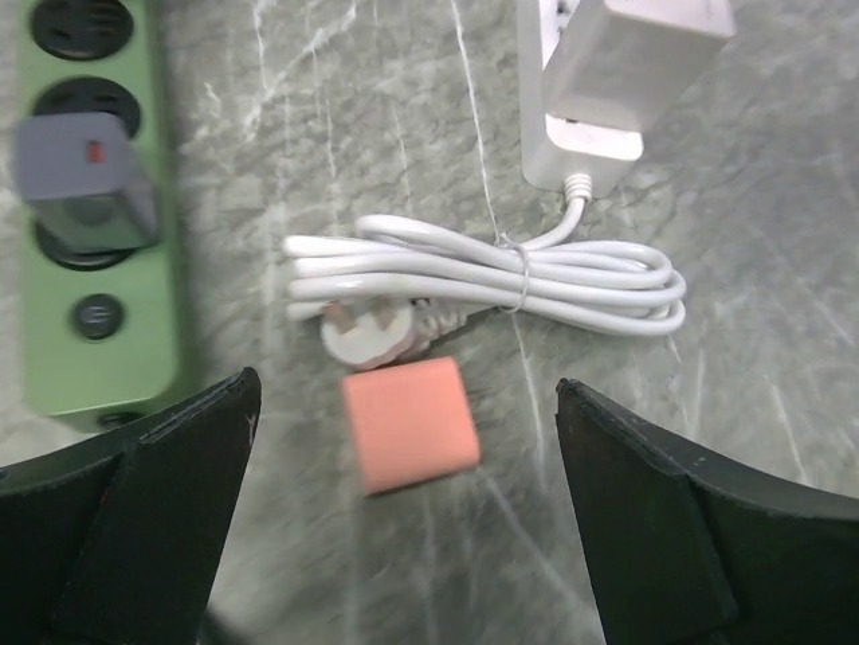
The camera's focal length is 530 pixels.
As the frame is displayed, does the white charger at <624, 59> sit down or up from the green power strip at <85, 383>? up
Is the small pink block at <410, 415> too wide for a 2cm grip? yes
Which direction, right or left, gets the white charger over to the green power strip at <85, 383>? left
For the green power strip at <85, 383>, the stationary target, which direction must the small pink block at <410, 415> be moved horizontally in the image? left
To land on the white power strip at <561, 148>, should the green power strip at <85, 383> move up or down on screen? up
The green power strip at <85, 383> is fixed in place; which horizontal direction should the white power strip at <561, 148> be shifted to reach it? left
